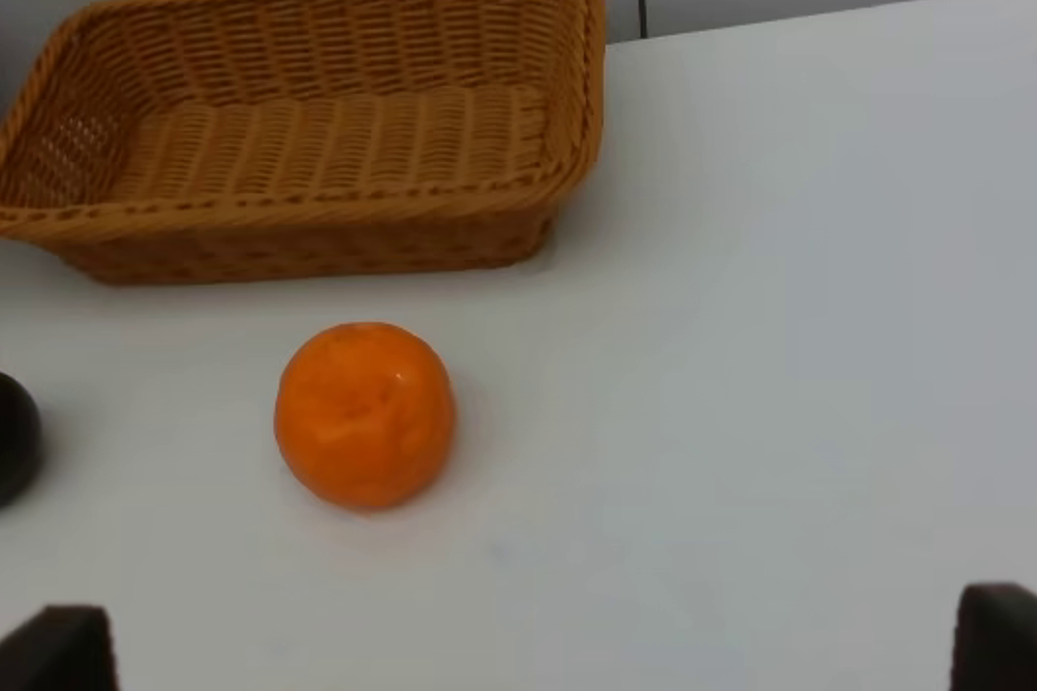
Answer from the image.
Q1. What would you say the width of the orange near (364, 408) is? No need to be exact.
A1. 7 centimeters

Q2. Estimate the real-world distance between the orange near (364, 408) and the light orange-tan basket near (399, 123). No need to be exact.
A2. 25 centimeters

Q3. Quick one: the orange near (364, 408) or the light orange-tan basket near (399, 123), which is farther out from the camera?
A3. the light orange-tan basket

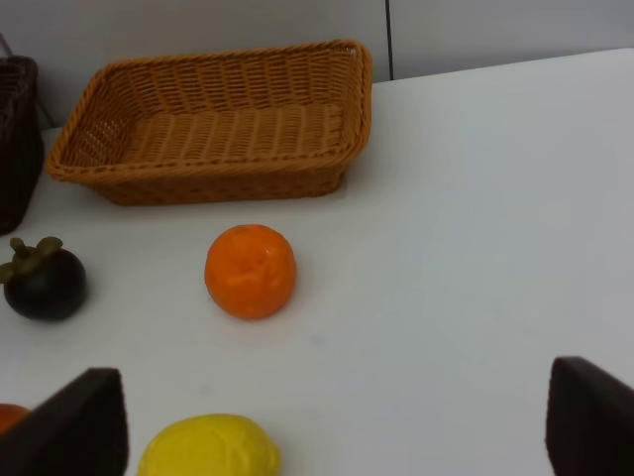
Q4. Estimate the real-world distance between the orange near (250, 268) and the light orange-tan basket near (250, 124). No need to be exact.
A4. 25 centimeters

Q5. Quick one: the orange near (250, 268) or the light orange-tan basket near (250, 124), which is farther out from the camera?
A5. the light orange-tan basket

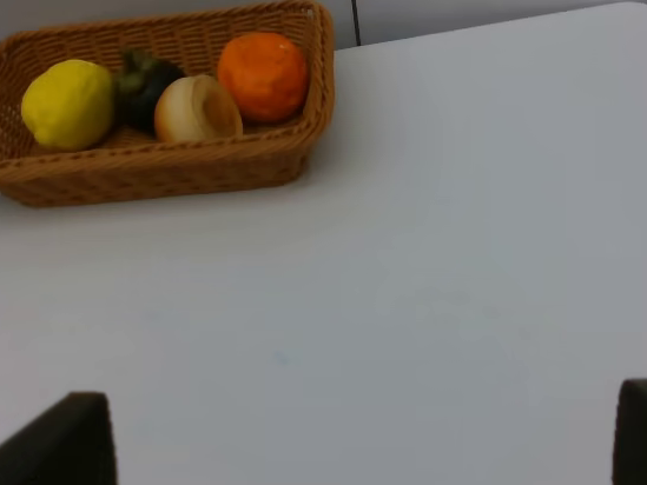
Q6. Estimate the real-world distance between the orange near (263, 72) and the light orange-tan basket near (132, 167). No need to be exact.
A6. 13 centimeters

